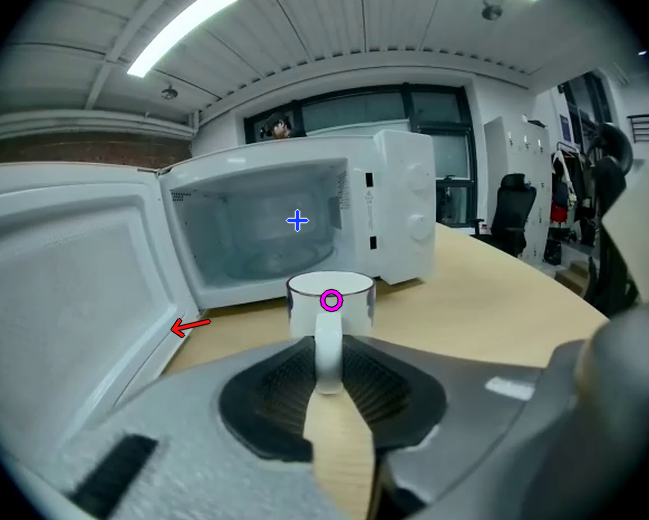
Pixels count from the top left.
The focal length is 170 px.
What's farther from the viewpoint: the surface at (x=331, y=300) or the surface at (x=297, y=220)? The surface at (x=297, y=220).
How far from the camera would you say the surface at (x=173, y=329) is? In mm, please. Roughly 178mm.
